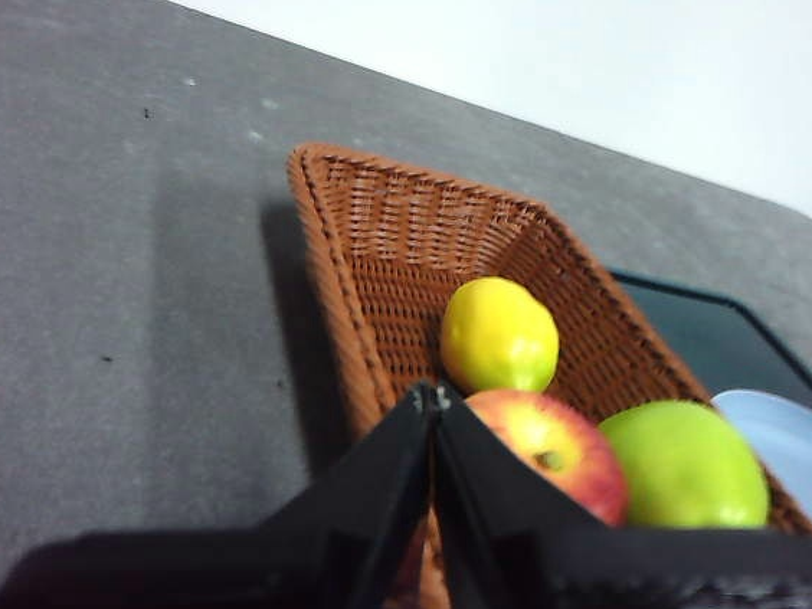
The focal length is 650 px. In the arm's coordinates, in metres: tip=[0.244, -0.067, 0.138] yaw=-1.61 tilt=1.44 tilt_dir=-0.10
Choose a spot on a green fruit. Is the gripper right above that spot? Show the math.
Green fruit: pixel (686, 464)
Going straight down, the gripper lands: below the picture
Error right in the picture ≈ 0.124 m
Error up in the picture ≈ 0.076 m
Picture right, in the arm's axes = (cos(yaw), sin(yaw)) = (cos(-1.61), sin(-1.61)) = (-0.039, -0.999)
Picture up, in the arm's axes = (-sin(yaw), cos(yaw)) = (0.999, -0.039)
Move = error right × picture right + error up × picture up = 0.124 × (-0.039, -0.999) + 0.076 × (0.999, -0.039) = (0.071, -0.127) m
Goal = tip + move = (0.244, -0.067) + (0.071, -0.127) = (0.315, -0.194) m
Length of the move = √(0.071² + (-0.127)²) = 0.145 m
Lined up (within 0.02 m)? 0.145 ≥ 0.02, so no
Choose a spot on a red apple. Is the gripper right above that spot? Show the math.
Red apple: pixel (550, 447)
Going straight down, the gripper lands: below the picture
Error right in the picture ≈ 0.066 m
Error up in the picture ≈ 0.064 m
Picture right, in the arm's axes = (cos(yaw), sin(yaw)) = (cos(-1.61), sin(-1.61)) = (-0.039, -0.999)
Picture up, in the arm's axes = (-sin(yaw), cos(yaw)) = (0.999, -0.039)
Move = error right × picture right + error up × picture up = 0.066 × (-0.039, -0.999) + 0.064 × (0.999, -0.039) = (0.061, -0.068) m
Goal = tip + move = (0.244, -0.067) + (0.061, -0.068) = (0.305, -0.135) m
Length of the move = √(0.061² + (-0.068)²) = 0.091 m
Lined up (within 0.02 m)? 0.091 ≥ 0.02, so no
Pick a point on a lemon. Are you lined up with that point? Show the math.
Lemon: pixel (497, 334)
Going straight down, the gripper lands: below the picture
Error right in the picture ≈ 0.061 m
Error up in the picture ≈ 0.148 m
Picture right, in the arm's axes = (cos(yaw), sin(yaw)) = (cos(-1.61), sin(-1.61)) = (-0.039, -0.999)
Picture up, in the arm's axes = (-sin(yaw), cos(yaw)) = (0.999, -0.039)
Move = error right × picture right + error up × picture up = 0.061 × (-0.039, -0.999) + 0.148 × (0.999, -0.039) = (0.145, -0.067) m
Goal = tip + move = (0.244, -0.067) + (0.145, -0.067) = (0.389, -0.134) m
Length of the move = √(0.145² + (-0.067)²) = 0.160 m
Lined up (within 0.02 m)? 0.160 ≥ 0.02, so no
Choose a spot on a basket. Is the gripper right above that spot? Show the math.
Basket: pixel (392, 235)
Going straight down, the gripper lands: below the picture
Error right in the picture ≈ 0.014 m
Error up in the picture ≈ 0.268 m
Picture right, in the arm's axes = (cos(yaw), sin(yaw)) = (cos(-1.61), sin(-1.61)) = (-0.039, -0.999)
Picture up, in the arm's axes = (-sin(yaw), cos(yaw)) = (0.999, -0.039)
Move = error right × picture right + error up × picture up = 0.014 × (-0.039, -0.999) + 0.268 × (0.999, -0.039) = (0.267, -0.024) m
Goal = tip + move = (0.244, -0.067) + (0.267, -0.024) = (0.511, -0.091) m
Length of the move = √(0.267² + (-0.024)²) = 0.268 m
Lined up (within 0.02 m)? 0.268 ≥ 0.02, so no
